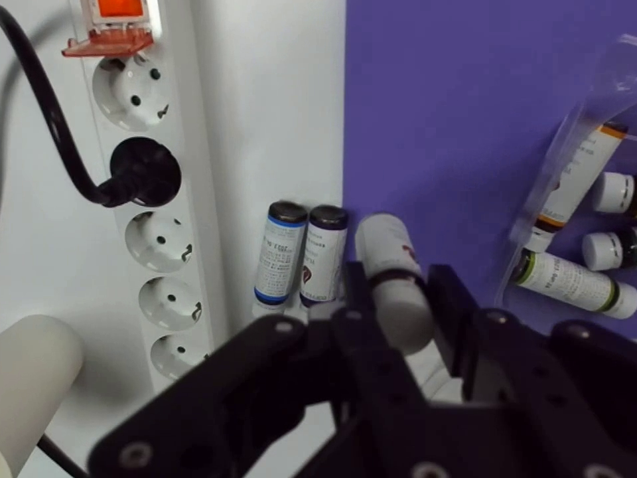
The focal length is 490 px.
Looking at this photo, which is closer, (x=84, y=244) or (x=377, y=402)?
(x=377, y=402)

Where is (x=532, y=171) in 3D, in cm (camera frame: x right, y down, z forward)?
(12.4, -3.9, 28.5)

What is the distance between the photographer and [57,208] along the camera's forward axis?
323mm

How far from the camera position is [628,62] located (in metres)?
0.20

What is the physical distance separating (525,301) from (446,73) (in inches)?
6.08

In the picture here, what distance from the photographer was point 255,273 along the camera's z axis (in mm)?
330

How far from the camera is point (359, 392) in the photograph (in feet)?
0.30

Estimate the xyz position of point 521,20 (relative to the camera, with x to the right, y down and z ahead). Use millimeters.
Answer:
(104, -112, 253)

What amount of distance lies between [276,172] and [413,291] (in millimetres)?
159

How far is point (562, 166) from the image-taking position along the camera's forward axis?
0.26 m

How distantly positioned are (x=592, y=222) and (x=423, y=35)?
0.15 m

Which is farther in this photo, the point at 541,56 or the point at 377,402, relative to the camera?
the point at 541,56

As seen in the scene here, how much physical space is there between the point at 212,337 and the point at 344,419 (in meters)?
0.22

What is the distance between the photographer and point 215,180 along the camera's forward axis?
30.4 centimetres

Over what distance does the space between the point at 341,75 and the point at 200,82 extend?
8.0 centimetres

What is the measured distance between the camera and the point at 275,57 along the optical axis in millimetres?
271

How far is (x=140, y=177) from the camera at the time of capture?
0.24 meters

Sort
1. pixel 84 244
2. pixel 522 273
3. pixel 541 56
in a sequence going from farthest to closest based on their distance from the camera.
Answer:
1. pixel 84 244
2. pixel 522 273
3. pixel 541 56

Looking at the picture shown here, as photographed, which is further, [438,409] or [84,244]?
[84,244]

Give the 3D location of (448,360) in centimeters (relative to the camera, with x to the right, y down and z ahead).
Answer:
(3.9, 3.6, 14.5)

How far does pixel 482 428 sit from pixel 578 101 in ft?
0.77

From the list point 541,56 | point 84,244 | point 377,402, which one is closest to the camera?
point 377,402

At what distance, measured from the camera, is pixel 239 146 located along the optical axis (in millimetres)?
293
